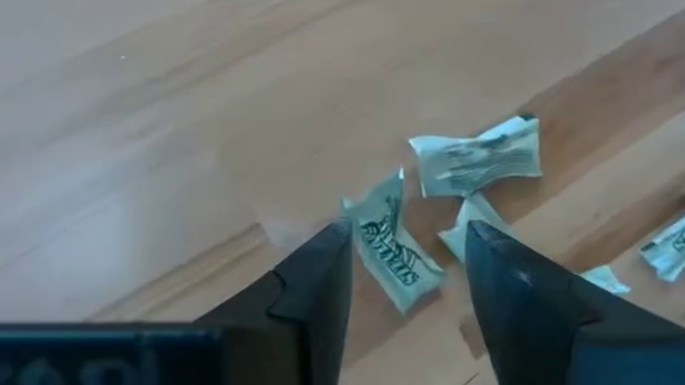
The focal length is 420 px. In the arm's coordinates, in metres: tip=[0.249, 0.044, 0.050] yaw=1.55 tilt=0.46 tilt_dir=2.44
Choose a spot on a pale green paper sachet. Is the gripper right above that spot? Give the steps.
Pale green paper sachet: pixel (401, 264)
Going straight down, the gripper lands at: (358, 219)
Offset right in the picture ≈ 0.016 m
Offset up in the picture ≈ -0.018 m
Picture right, in the arm's axes = (cos(yaw), sin(yaw)) = (cos(1.55), sin(1.55)) = (0.021, 1.000)
Picture up, in the arm's axes = (-sin(yaw), cos(yaw)) = (-1.000, 0.021)
Move = offset right × picture right + offset up × picture up = 0.016 × (0.021, 1.000) + (-0.018) × (-1.000, 0.021) = (0.018, 0.016) m
Goal = tip + move = (0.249, 0.044) + (0.018, 0.016) = (0.267, 0.060) m
Length of the move = √(0.018² + 0.016²) = 0.024 m
Lined up (within 0.02 m)? 0.024 ≥ 0.02, so no
